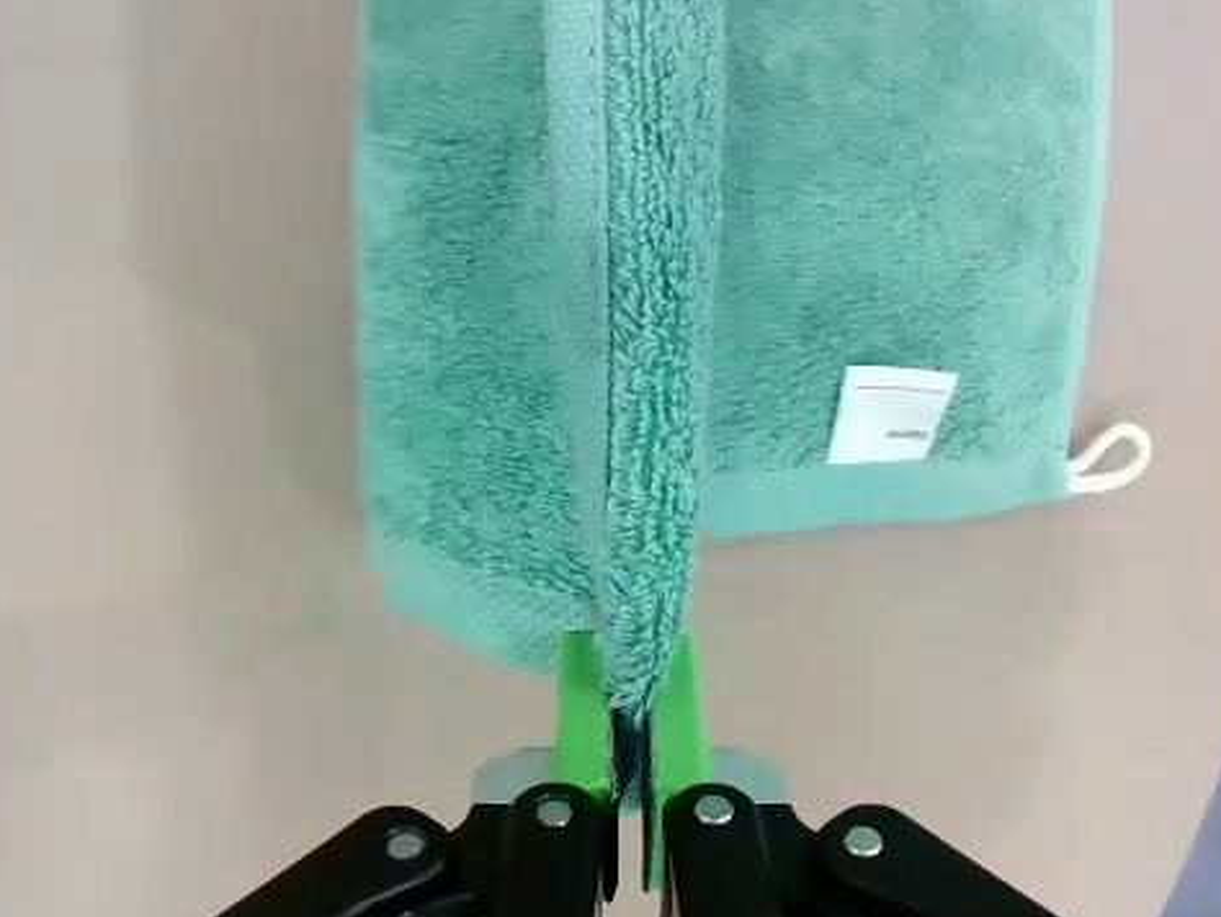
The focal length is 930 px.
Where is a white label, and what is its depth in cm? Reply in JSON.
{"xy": [897, 415], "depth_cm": 25.3}
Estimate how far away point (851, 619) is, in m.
0.273
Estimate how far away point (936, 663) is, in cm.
28.6
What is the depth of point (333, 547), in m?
0.232
